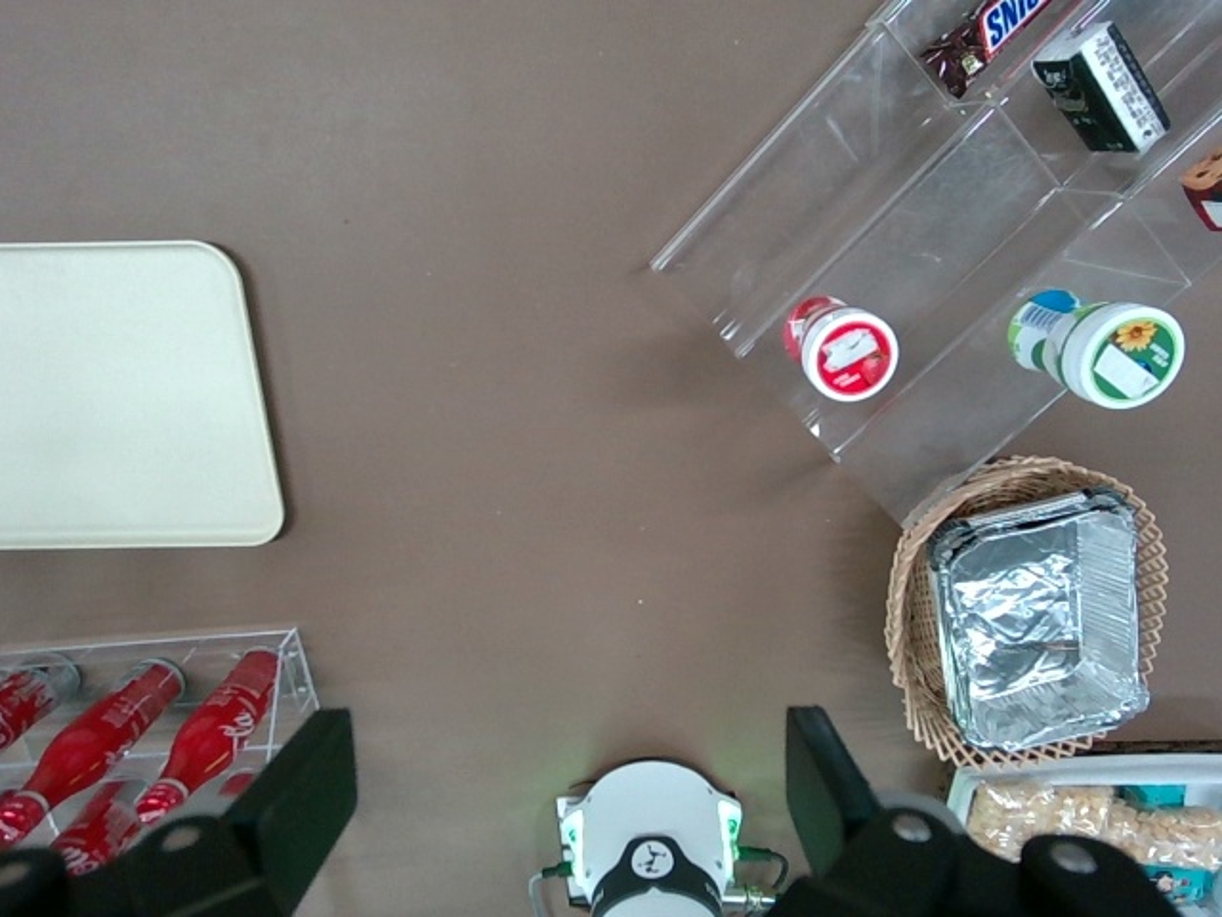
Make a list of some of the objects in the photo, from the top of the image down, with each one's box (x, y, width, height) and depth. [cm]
1. clear plastic organizer: [651, 0, 571, 523]; 57.5 cm
2. white red container: [783, 296, 116, 107]; 42.2 cm
3. wicker basket: [886, 457, 283, 309]; 66.3 cm
4. silver foil package: [928, 487, 221, 264]; 60.8 cm

